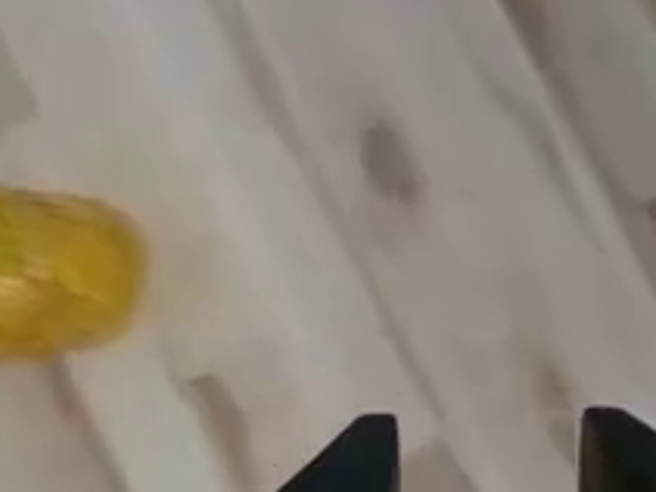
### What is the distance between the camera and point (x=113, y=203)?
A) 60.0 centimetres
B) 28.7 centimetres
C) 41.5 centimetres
C

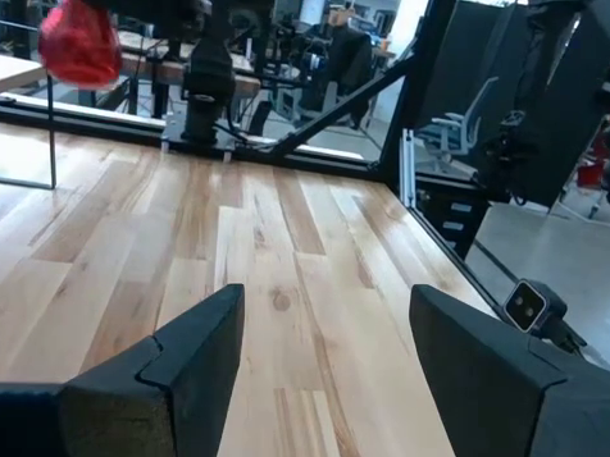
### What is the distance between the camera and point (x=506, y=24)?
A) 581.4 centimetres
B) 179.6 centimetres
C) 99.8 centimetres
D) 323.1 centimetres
D

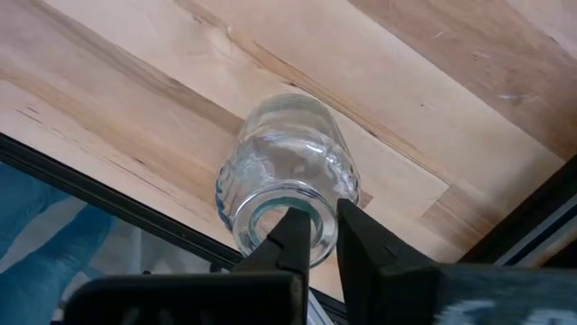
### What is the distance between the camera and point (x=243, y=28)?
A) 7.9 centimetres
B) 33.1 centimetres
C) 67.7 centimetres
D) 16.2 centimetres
D

